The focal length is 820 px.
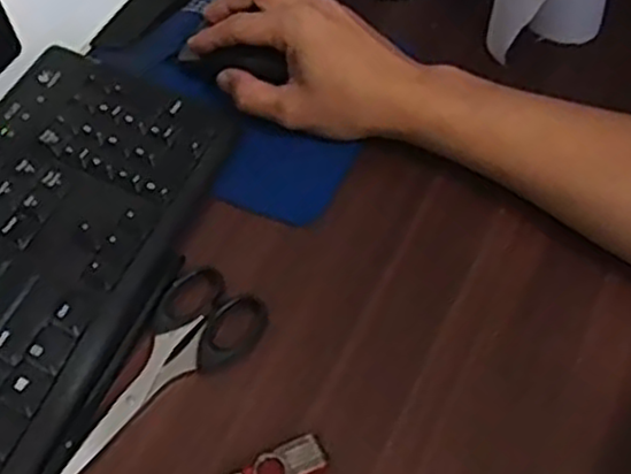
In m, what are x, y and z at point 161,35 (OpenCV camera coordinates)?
(-0.113, -0.147, 0.588)

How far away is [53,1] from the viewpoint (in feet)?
2.066

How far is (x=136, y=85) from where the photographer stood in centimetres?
53.8

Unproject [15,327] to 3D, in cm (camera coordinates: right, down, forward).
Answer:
(-16.1, 4.8, 43.9)

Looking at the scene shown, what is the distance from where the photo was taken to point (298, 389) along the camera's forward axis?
0.436 m

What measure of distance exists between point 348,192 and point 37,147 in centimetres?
19.5

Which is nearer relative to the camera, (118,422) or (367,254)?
(118,422)

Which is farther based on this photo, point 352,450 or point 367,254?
point 367,254

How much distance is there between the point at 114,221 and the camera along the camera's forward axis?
1.571ft

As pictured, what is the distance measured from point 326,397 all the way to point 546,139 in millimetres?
190

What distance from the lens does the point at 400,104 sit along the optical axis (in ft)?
1.626

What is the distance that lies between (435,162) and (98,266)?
21.2 centimetres

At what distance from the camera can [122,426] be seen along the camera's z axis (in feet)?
1.409

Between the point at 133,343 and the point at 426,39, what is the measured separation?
0.351 meters

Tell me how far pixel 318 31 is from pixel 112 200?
0.163 metres

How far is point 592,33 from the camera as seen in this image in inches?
23.18

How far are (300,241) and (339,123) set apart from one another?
0.261 feet

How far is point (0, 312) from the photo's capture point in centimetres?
44.2

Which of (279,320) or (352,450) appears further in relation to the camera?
(279,320)

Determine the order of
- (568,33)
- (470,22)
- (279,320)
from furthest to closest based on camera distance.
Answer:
(470,22)
(568,33)
(279,320)

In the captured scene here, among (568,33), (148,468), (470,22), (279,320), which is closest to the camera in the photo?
(148,468)

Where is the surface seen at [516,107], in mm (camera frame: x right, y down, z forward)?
(118, -76, 483)

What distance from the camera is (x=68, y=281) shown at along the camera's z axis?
45.7 centimetres
